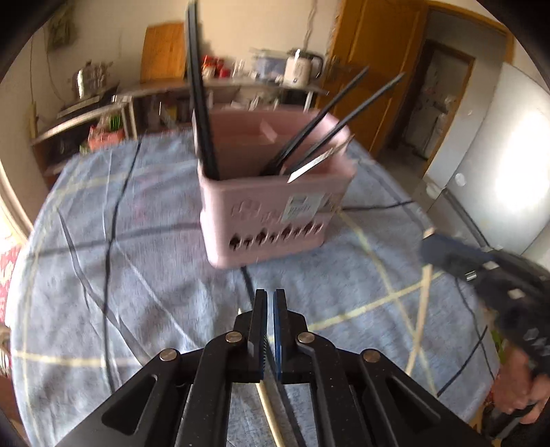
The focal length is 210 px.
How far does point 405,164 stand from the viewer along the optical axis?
242.5 centimetres

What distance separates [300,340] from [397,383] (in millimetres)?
42

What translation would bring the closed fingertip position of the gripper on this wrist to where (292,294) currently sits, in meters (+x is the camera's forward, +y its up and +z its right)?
(0.087, -0.022, 0.022)

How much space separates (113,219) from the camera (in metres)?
0.234

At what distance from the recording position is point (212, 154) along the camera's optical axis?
0.466 ft

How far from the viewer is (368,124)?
1391 mm

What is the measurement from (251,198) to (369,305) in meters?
0.178

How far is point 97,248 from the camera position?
0.202 m

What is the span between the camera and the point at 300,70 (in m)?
0.868

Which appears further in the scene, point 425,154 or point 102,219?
point 425,154

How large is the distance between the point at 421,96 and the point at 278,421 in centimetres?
379.7

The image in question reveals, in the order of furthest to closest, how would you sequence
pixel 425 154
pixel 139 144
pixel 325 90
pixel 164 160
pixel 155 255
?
pixel 425 154 > pixel 325 90 > pixel 139 144 > pixel 164 160 > pixel 155 255

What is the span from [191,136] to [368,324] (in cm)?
47.4

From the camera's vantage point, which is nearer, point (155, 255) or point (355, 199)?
point (155, 255)

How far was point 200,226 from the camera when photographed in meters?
0.255

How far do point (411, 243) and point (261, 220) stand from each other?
264 mm

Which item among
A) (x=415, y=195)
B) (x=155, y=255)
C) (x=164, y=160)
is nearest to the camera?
(x=155, y=255)

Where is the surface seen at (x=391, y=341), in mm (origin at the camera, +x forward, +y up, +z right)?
(193, -115, 135)

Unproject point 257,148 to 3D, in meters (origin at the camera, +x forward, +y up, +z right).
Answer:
(0.178, 0.083, -0.013)

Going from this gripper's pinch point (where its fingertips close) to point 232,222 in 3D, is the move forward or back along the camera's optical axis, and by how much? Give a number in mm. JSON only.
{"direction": "forward", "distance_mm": 53}

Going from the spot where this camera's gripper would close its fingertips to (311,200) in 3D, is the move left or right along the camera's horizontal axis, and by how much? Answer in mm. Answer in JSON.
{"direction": "right", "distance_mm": 37}

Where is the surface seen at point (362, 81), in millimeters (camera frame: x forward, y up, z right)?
(1064, 1109, 626)

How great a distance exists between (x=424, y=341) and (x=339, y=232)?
19.5cm

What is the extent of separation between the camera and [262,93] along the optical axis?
115.5 cm

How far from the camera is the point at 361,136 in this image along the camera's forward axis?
147.9 centimetres

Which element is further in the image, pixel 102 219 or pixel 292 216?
pixel 102 219

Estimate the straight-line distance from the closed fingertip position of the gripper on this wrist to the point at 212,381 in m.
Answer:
0.078
